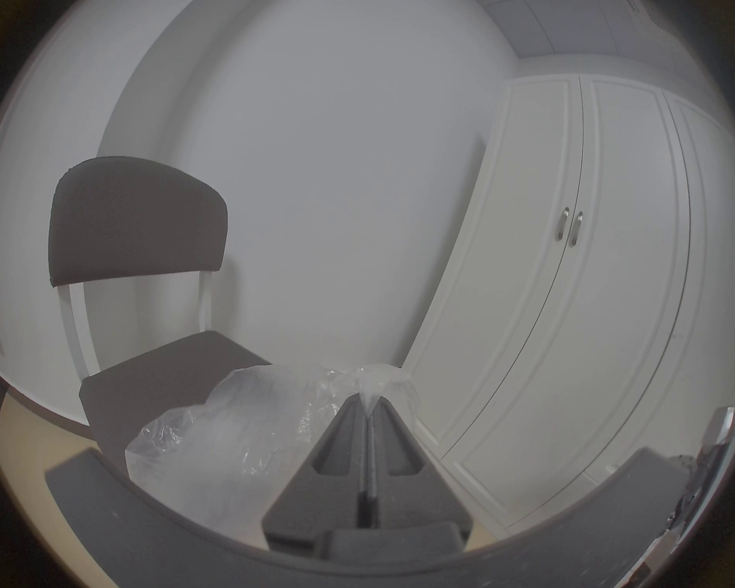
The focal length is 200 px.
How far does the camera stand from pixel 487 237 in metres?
0.654

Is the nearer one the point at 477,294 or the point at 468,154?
the point at 477,294

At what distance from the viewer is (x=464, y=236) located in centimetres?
73.2

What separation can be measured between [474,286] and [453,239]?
18.58 inches

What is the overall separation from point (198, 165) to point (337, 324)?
774 millimetres

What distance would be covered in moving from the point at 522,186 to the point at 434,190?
16.03 inches

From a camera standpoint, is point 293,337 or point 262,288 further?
point 293,337

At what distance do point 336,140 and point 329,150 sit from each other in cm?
4.5

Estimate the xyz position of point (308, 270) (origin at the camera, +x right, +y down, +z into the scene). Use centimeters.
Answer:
(-21.4, -8.5, 71.6)

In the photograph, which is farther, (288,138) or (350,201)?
(350,201)

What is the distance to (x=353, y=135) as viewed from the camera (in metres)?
0.589

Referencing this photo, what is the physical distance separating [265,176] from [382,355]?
1017 mm

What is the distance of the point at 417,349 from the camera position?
0.844 meters

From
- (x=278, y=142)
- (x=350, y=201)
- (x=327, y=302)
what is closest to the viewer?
(x=278, y=142)

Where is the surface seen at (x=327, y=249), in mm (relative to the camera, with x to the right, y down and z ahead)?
(-147, -164, 721)

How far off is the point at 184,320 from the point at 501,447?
1.128 meters

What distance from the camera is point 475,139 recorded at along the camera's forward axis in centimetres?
86.6

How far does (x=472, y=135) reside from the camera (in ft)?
2.779

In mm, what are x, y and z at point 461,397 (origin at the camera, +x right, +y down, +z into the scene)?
(345, 379, 648)

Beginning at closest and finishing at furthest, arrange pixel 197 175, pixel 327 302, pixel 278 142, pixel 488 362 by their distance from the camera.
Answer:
pixel 197 175
pixel 278 142
pixel 488 362
pixel 327 302

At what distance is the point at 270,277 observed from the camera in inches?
25.56

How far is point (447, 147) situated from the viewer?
801 mm

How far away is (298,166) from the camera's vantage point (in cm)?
55.3
